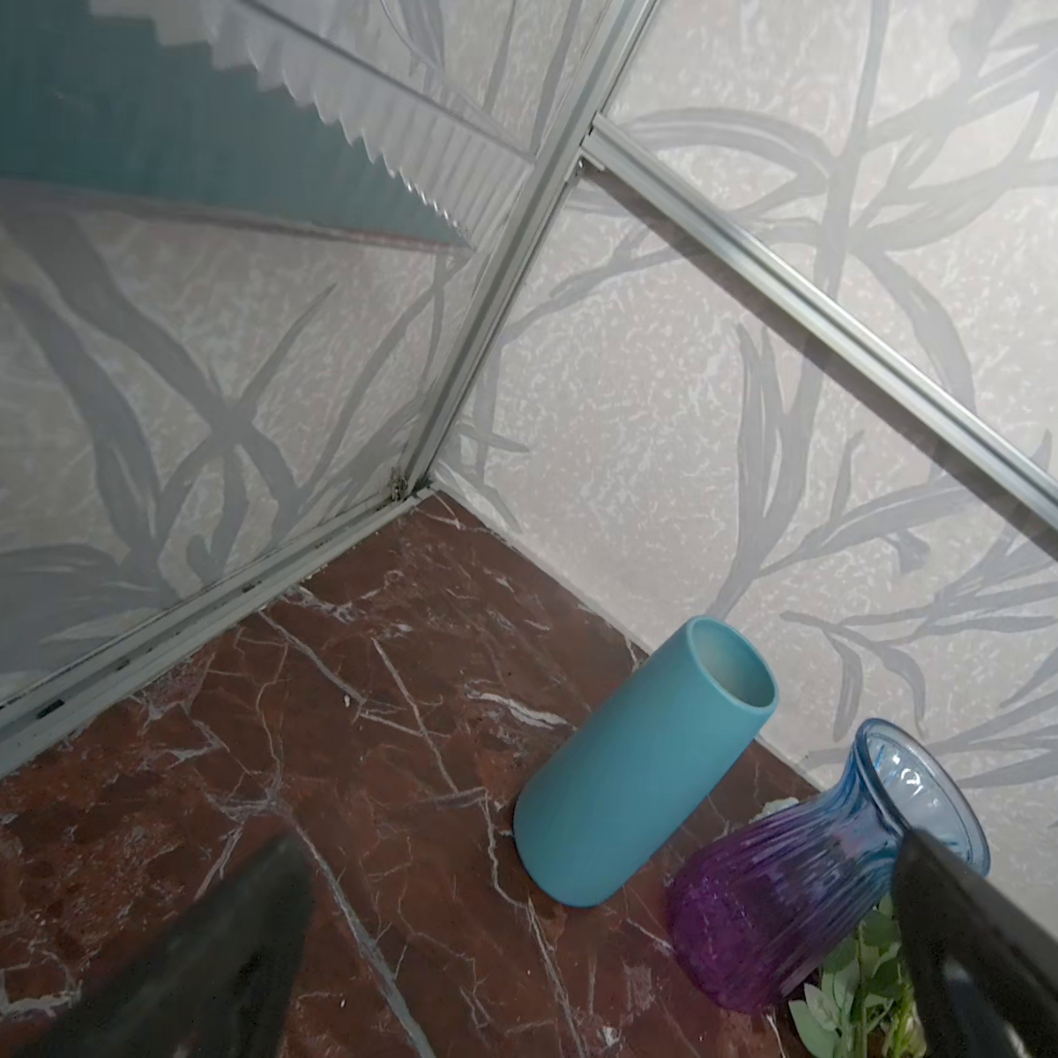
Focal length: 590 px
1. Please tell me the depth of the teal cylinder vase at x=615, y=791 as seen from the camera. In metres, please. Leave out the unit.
0.385
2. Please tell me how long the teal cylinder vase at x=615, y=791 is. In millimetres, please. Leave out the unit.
219
